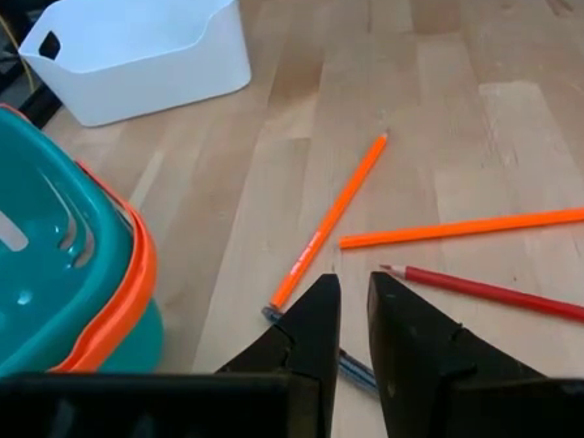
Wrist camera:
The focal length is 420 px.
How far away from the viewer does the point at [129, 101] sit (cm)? About 40.9 cm.
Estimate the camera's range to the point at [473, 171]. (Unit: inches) About 11.3 in.
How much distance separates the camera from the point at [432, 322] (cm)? About 7.5 cm.
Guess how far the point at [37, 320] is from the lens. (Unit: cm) About 27.8 cm.
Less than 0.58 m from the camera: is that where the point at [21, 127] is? Yes.
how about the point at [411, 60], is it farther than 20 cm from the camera Yes.
